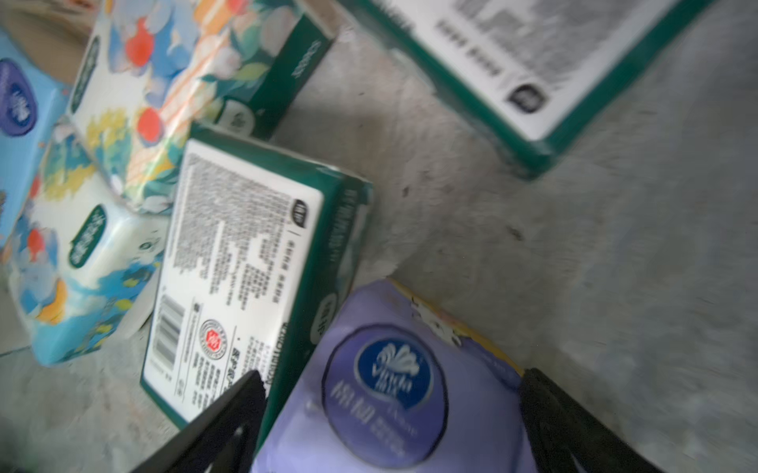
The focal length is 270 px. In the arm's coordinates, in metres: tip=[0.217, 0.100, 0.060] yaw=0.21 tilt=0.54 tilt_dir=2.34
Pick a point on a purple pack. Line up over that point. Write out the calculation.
Purple pack: at (390, 389)
Spot straight below the gripper: (387, 385)
Offset right in the picture: about 0.001 m
Offset up in the picture: about 0.001 m
Picture right, in the arm's axes = (cos(yaw), sin(yaw)) = (cos(0.21), sin(0.21)) = (0.978, 0.208)
Picture up, in the arm's axes = (-sin(yaw), cos(yaw)) = (-0.208, 0.978)
Move = offset right * picture right + offset up * picture up = 0.001 * (0.978, 0.208) + 0.001 * (-0.208, 0.978) = (0.001, 0.001) m
Target = tip + move = (0.217, 0.100) + (0.001, 0.001) = (0.218, 0.101) m
Distance to move = sqrt(0.001^2 + 0.001^2) = 0.001 m
Lined up to begin with (within 0.02 m)? 0.001 < 0.02, so yes
